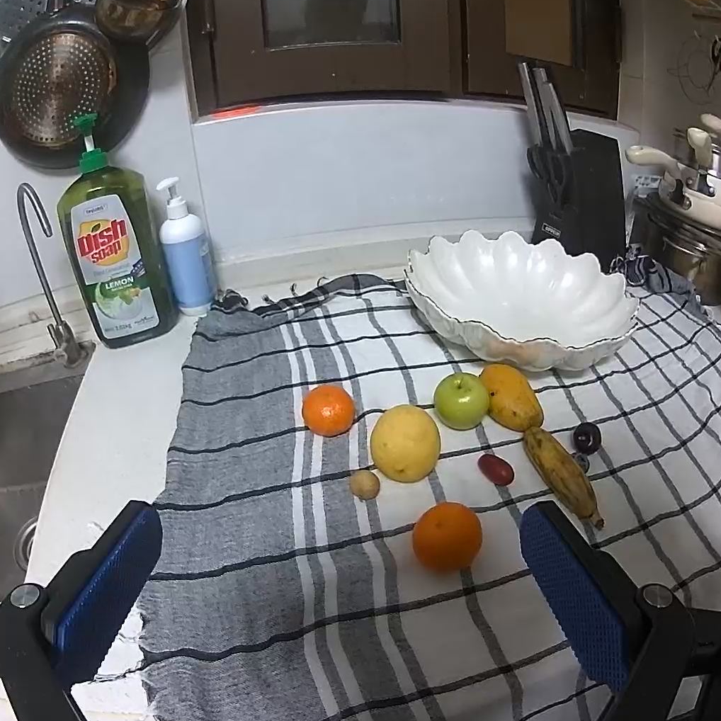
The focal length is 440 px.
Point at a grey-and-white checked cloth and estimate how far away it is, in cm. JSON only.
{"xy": [345, 608], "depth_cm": 25.6}
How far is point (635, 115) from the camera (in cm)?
57.4
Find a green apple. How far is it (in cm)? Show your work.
Position in the image: (461, 400)
Edges: (461, 372), (461, 430)
Span in pixels = 430 - 372 = 58 px
Actual span ~ 5.0 cm
Depth = focal length * actual span / span in pixels = 440 * 5.0 / 58 = 37.9 cm
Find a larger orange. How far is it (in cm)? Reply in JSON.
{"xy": [447, 537], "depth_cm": 25.7}
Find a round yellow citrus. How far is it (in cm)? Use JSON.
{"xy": [406, 443], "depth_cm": 30.8}
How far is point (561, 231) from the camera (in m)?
0.569
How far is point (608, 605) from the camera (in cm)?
6.2
